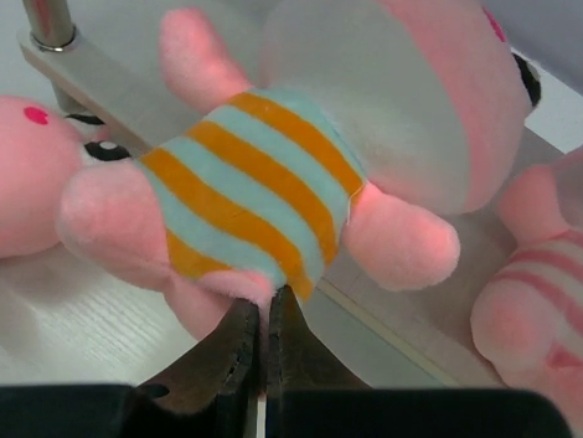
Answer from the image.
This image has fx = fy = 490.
Input: camera to the spot at (x=573, y=231) distance pls
(A) 257 millimetres
(B) 420 millimetres
(C) 157 millimetres
(D) 96 millimetres
Output: A
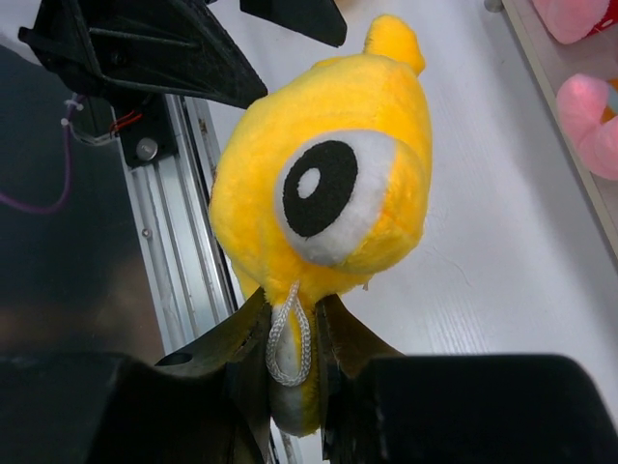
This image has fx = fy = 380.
Input: camera to the spot at (x=423, y=121) distance pls
(A) 68 millimetres
(B) 123 millimetres
Output: B
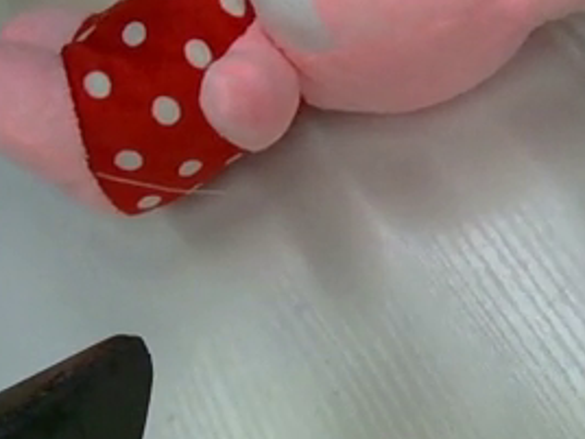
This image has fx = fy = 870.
Input: camera to the spot at (x=313, y=119) distance pls
(A) 1277 millimetres
(B) 157 millimetres
(C) 316 millimetres
(D) 635 millimetres
Output: C
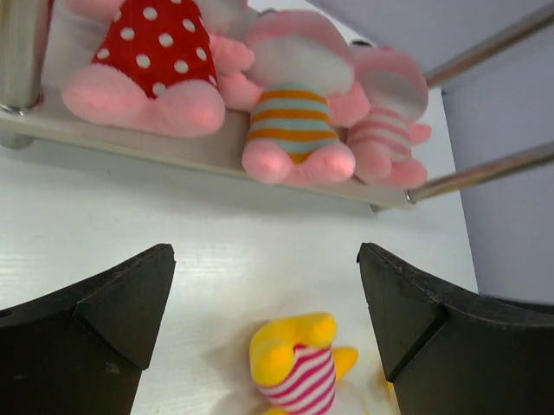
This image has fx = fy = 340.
Input: camera to the spot at (x=191, y=80) distance pls
(A) 216 millimetres
(B) 117 millimetres
Output: A
